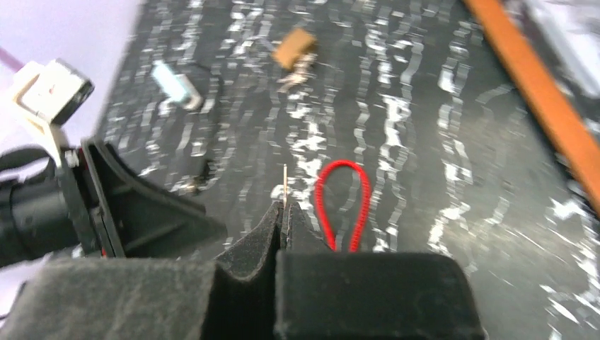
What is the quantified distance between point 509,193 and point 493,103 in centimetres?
8.9

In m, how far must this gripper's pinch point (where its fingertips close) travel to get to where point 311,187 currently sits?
0.218

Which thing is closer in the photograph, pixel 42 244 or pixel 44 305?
pixel 44 305

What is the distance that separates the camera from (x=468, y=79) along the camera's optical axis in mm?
311

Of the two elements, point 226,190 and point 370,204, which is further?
point 226,190

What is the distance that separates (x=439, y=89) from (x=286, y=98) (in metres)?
0.201

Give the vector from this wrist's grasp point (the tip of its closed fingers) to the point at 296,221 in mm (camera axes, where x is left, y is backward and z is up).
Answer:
(-6, 36, 0)

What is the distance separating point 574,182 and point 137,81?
0.765 meters

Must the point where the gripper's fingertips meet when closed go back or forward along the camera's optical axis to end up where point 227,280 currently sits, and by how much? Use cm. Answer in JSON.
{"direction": "back", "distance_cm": 10.7}

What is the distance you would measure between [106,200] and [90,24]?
779 mm

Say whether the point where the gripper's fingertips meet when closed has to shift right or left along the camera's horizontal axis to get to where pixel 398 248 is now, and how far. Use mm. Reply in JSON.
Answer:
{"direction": "right", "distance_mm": 102}

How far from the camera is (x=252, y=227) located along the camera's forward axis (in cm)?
39.2

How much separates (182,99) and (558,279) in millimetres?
525

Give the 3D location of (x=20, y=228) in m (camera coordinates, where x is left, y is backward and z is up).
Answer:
(0.193, -0.209, -0.038)

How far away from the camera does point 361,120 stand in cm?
36.1

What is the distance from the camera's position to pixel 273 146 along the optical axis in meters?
0.417

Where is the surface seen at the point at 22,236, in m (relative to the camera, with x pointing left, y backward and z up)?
(0.192, -0.210, -0.044)

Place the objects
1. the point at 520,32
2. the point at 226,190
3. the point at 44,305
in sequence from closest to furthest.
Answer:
the point at 44,305 → the point at 520,32 → the point at 226,190

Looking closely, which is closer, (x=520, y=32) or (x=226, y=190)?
(x=520, y=32)

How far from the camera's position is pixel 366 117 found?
14.08 inches

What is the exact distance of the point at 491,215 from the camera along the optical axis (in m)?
0.264

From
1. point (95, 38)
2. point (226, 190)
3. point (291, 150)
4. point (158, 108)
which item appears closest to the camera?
point (291, 150)

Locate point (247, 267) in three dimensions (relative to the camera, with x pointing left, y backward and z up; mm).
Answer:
(12, -71, -22)

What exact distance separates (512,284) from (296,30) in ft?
1.313

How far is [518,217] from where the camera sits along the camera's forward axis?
0.832 ft

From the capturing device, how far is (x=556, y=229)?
0.784 ft

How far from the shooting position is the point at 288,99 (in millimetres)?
431
